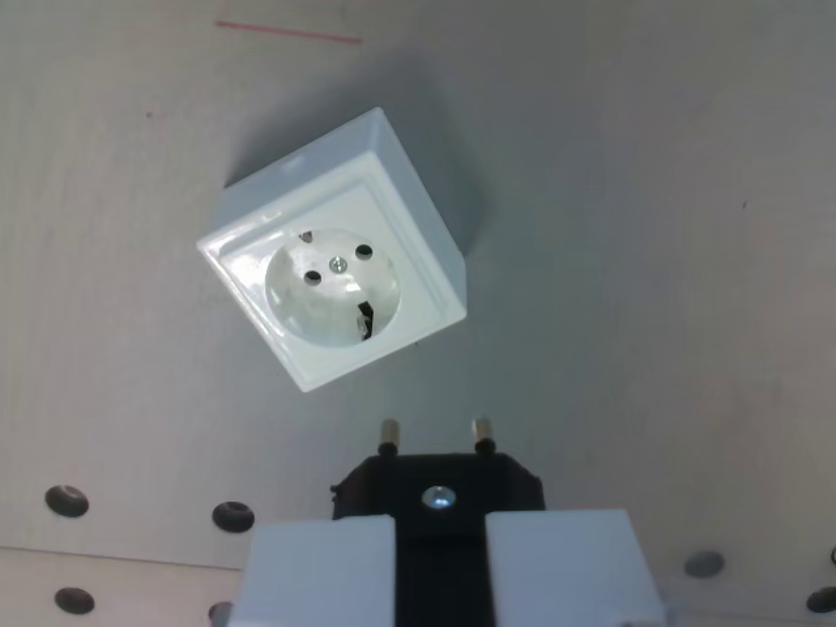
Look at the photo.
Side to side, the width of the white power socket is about 7.1 cm.
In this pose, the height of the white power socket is 5.2 cm.
